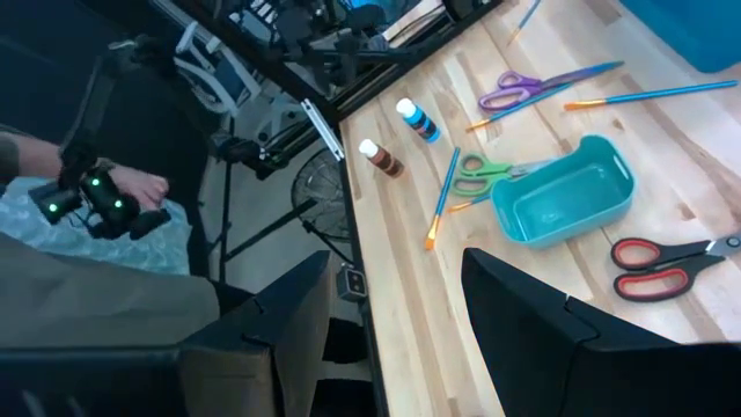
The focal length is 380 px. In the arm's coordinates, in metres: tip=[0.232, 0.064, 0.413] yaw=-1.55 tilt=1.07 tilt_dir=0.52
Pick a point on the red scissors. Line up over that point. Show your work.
Red scissors: at (677, 261)
Spot straight below the gripper: (643, 376)
Offset right in the image ≈ 0.066 m
Offset up in the image ≈ 0.110 m
Image right, in the arm's axes = (cos(yaw), sin(yaw)) = (cos(-1.55), sin(-1.55)) = (0.021, -1.000)
Image up, in the arm's axes = (-sin(yaw), cos(yaw)) = (1.000, 0.021)
Move = offset right × image right + offset up × image up = 0.066 × (0.021, -1.000) + 0.110 × (1.000, 0.021) = (0.111, -0.064) m
New position = tip + move = (0.232, 0.064) + (0.111, -0.064) = (0.343, 0.000) m
Length of the move = √(0.111² + (-0.064)²) = 0.128 m
Lined up before the move (within 0.02 m)? 0.128 ≥ 0.02, so no
